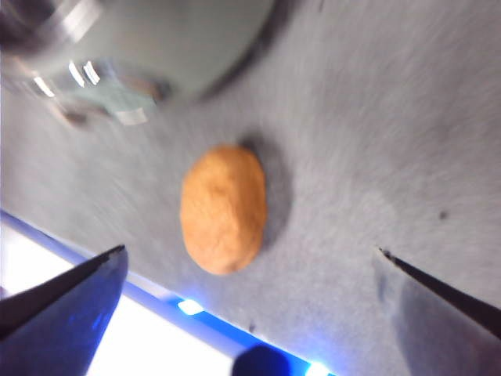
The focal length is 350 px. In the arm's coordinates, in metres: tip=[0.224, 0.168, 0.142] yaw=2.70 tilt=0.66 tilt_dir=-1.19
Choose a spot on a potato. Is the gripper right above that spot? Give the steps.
Potato: at (225, 207)
Where the gripper would land: (348, 234)
Error right in the picture: about -0.070 m
Error up in the picture: about 0.018 m
Picture right, in the arm's axes = (cos(yaw), sin(yaw)) = (cos(2.70), sin(2.70)) = (-0.904, 0.427)
Picture up, in the arm's axes = (-sin(yaw), cos(yaw)) = (-0.427, -0.904)
Move = error right * picture right + error up * picture up = -0.070 * (-0.904, 0.427) + 0.018 * (-0.427, -0.904) = (0.056, -0.046) m
Target = tip + move = (0.224, 0.168) + (0.056, -0.046) = (0.280, 0.122) m
Length of the move = sqrt(0.056^2 + (-0.046)^2) = 0.072 m
Lined up (within 0.02 m)? 0.072 >= 0.02, so no
